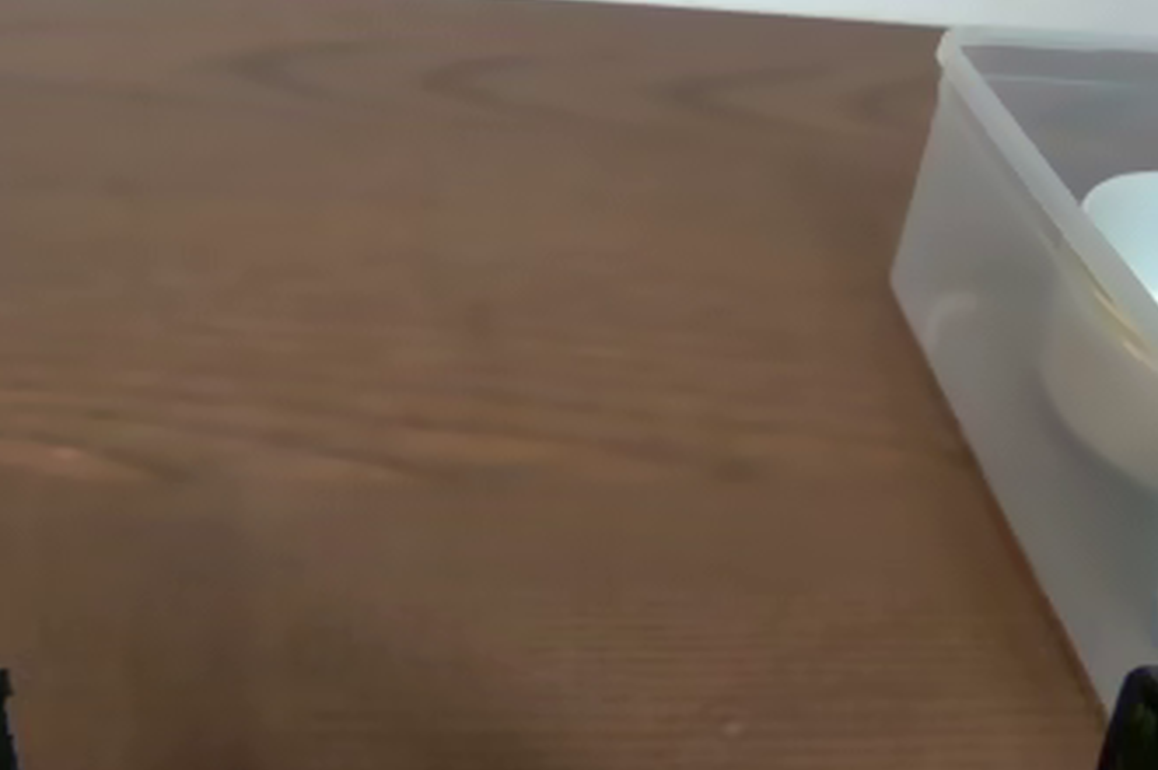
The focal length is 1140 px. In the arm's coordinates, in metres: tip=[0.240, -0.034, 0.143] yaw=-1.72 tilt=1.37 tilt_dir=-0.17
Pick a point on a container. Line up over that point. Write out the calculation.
Container: pixel (1068, 110)
Spot straight below the gripper: below the picture
Error right in the picture ≈ 0.192 m
Error up in the picture ≈ 0.299 m
Picture right, in the arm's axes = (cos(yaw), sin(yaw)) = (cos(-1.72), sin(-1.72)) = (-0.149, -0.989)
Picture up, in the arm's axes = (-sin(yaw), cos(yaw)) = (0.989, -0.149)
Move = error right * picture right + error up * picture up = 0.192 * (-0.149, -0.989) + 0.299 * (0.989, -0.149) = (0.267, -0.234) m
Target = tip + move = (0.240, -0.034) + (0.267, -0.234) = (0.507, -0.268) m
Length of the move = sqrt(0.267^2 + (-0.234)^2) = 0.355 m
Lined up before the move (within 0.02 m)? 0.355 >= 0.02, so no
